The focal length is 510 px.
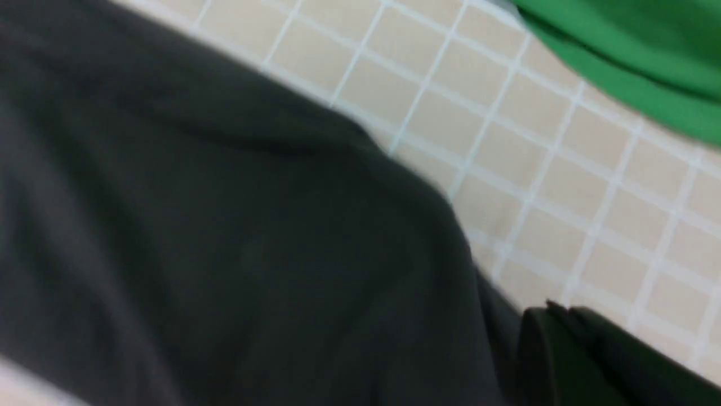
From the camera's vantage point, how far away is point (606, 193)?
0.337 meters

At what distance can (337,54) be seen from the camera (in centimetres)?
32.2

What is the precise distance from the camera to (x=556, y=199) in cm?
33.1

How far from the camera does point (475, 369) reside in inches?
11.92

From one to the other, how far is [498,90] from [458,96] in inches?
1.11

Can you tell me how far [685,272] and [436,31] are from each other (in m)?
0.228

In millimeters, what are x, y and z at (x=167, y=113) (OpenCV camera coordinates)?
(-102, -50, 270)

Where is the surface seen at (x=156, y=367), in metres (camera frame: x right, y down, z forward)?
(-0.111, 0.087, 0.279)

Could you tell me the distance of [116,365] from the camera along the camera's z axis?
276 mm

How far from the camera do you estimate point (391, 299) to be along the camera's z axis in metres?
0.298

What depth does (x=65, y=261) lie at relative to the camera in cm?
26.9

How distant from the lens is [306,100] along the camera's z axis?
30.2cm

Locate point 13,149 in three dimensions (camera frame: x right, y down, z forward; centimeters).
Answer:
(-17.8, -3.0, 26.3)

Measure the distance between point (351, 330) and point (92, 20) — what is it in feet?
0.735

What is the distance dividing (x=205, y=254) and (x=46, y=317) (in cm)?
8.9

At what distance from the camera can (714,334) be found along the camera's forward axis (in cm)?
33.8

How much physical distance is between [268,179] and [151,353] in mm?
114

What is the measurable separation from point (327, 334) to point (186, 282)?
0.272 ft
